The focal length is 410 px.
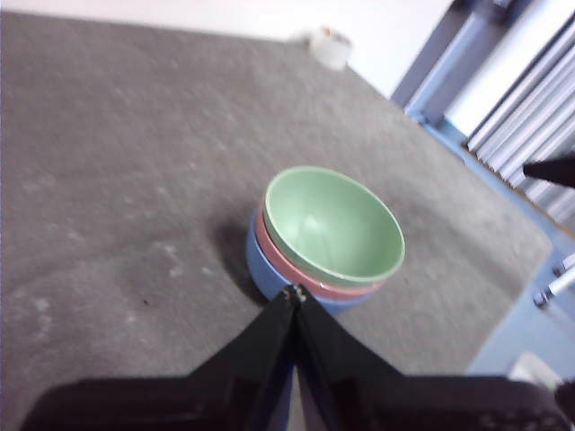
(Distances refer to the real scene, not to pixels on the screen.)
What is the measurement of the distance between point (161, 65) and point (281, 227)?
0.412 m

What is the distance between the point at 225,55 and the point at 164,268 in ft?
1.887

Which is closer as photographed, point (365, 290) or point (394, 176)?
point (365, 290)

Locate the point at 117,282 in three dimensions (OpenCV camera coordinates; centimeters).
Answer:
(-16.5, 6.2, 38.2)

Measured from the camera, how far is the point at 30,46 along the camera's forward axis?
582 mm

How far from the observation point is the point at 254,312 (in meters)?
0.427

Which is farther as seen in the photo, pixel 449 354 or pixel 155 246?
pixel 449 354

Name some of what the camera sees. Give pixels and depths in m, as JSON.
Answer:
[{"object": "small white roll", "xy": [329, 48], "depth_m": 1.053}, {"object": "green bowl", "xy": [333, 224], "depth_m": 0.487}, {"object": "red bowl", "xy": [276, 254], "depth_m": 0.359}]

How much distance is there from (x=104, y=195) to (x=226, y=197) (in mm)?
147

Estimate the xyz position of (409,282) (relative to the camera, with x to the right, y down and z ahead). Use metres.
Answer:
(0.161, 0.093, 0.572)

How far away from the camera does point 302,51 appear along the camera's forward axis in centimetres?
107.2

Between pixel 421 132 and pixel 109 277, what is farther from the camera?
pixel 421 132

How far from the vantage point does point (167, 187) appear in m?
0.503

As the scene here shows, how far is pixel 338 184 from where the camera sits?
1.526ft

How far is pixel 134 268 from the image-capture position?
1.317 feet

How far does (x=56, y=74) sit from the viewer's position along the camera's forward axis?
1.843 feet

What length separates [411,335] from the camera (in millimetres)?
501
